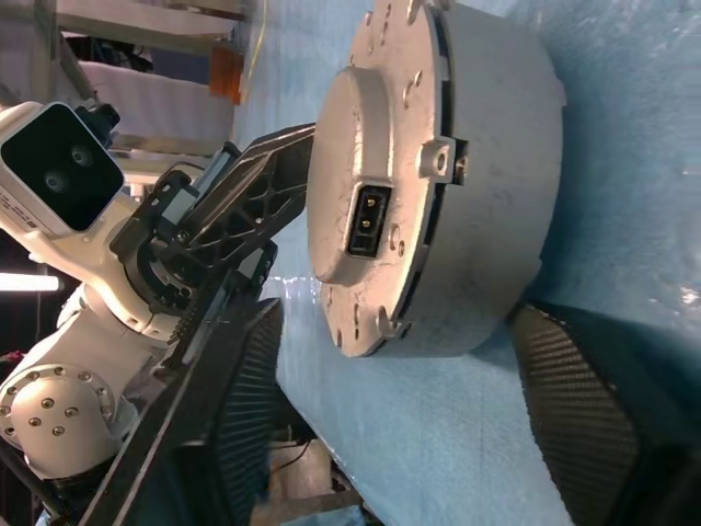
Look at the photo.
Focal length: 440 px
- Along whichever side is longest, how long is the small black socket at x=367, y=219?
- 17 mm.
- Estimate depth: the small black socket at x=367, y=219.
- 97 mm.
